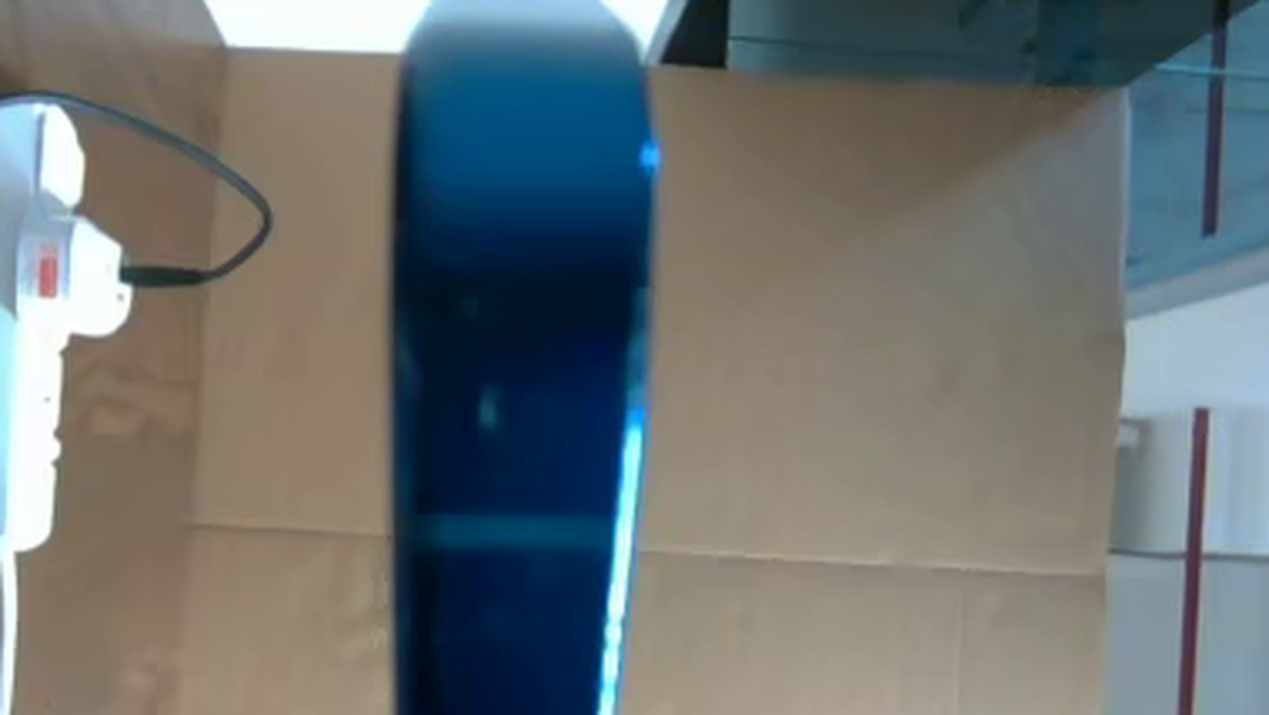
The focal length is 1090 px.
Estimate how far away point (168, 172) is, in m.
0.773
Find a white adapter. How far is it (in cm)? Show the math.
Position in the image: (51, 295)
Opposite edges: (34, 545), (59, 108)
Size in the image = √((59 − 34)² + (545 − 108)²) = 438 px
Physical size ≈ 20.3 cm
Distance = focal length × physical size / size in the image = 1090 × 20.3 / 438 = 50.5 cm
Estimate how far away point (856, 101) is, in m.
0.906
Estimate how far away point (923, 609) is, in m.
0.894
